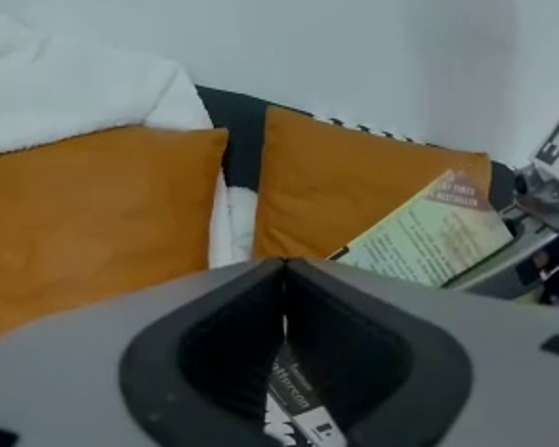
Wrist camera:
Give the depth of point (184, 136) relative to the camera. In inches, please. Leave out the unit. 15.5
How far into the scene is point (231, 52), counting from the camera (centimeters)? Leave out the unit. 43.5
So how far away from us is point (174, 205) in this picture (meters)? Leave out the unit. 0.370
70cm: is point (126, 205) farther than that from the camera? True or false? False.
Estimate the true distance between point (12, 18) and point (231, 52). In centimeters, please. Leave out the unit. 43.0
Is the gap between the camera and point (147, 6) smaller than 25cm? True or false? False.
